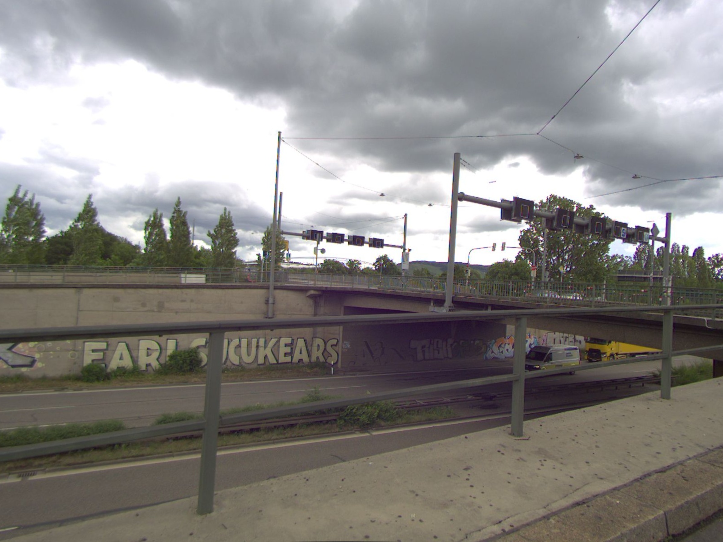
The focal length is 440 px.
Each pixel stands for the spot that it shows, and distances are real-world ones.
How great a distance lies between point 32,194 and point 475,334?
4595 cm

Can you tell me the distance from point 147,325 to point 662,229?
42.2 m

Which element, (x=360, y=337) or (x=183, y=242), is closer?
(x=360, y=337)

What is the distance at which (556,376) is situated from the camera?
3800 cm

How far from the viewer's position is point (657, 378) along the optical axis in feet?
126

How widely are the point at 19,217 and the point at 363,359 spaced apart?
30.3 metres

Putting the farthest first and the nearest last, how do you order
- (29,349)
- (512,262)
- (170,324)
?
(512,262) > (170,324) > (29,349)

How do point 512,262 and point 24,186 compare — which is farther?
point 512,262

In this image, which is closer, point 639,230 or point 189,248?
point 639,230

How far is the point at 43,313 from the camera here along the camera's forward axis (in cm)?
2733

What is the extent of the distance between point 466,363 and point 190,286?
2606 cm

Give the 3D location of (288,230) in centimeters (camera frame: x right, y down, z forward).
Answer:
(-901, -478, 5460)

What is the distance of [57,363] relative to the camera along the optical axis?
2767 centimetres

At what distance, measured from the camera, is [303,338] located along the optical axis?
36792mm

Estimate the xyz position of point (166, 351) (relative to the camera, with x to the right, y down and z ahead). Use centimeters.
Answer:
(-1386, 550, 3109)

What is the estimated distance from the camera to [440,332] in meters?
44.8

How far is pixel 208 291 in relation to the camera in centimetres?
3272

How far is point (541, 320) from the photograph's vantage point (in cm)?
2222

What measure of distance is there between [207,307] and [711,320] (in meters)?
29.0

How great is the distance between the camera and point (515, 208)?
2787 centimetres

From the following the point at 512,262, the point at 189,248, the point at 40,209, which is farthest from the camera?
the point at 512,262

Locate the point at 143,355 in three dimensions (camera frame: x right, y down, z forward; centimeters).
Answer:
(-1509, 563, 3034)

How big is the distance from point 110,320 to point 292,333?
13.3 meters
